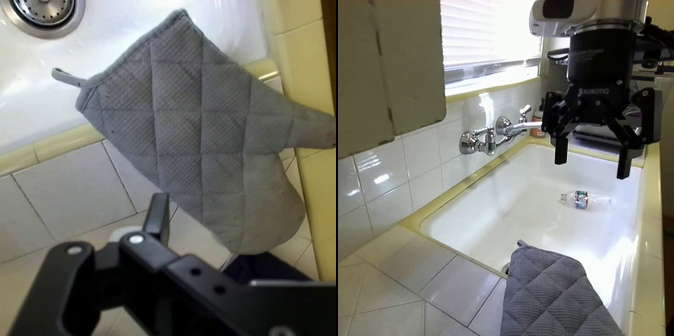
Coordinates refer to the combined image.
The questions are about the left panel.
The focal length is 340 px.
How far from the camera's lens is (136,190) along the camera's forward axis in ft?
1.391

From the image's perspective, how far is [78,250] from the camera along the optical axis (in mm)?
109

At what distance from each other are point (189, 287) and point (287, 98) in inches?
12.37

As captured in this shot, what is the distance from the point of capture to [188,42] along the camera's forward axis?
1.071ft

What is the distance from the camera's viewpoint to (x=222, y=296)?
0.082 meters

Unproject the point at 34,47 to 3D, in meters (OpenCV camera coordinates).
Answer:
(-0.191, -0.175, 0.513)

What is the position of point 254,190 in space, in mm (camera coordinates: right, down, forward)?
(101, 26, 391)

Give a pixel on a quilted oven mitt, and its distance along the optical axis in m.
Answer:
(199, 137), 0.360 m

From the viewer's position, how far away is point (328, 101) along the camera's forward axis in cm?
38.8

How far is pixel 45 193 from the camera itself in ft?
1.360

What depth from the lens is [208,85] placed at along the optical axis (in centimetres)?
34.1

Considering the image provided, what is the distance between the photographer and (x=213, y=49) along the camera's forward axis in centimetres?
33.3

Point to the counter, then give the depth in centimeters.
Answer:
(76, 193), 41.7 centimeters

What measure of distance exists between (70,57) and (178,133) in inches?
10.14

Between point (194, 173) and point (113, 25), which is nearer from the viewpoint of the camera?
point (194, 173)

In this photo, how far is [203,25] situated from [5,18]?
27.7 cm

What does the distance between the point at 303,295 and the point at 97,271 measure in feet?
0.204

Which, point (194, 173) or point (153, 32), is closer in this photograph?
point (153, 32)

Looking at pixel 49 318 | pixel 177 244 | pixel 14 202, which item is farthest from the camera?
pixel 177 244
